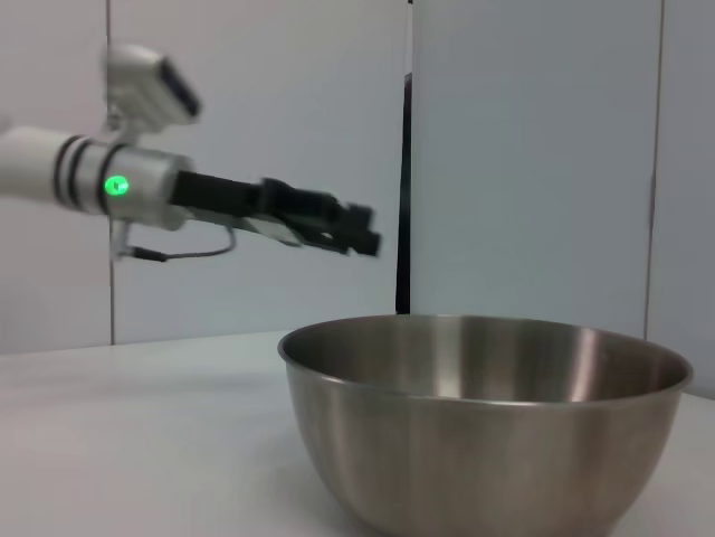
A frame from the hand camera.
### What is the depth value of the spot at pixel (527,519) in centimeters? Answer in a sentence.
Measured from the camera, the spot at pixel (527,519) is 28.5 cm away.

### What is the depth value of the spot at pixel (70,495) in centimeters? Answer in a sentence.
Measured from the camera, the spot at pixel (70,495) is 38.6 cm away.

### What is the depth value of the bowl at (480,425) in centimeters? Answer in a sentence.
Measured from the camera, the bowl at (480,425) is 27.0 cm away.

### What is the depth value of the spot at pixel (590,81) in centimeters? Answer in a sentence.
Measured from the camera, the spot at pixel (590,81) is 71.5 cm away.

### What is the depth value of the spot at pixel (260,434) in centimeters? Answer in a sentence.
Measured from the camera, the spot at pixel (260,434) is 49.7 cm away.

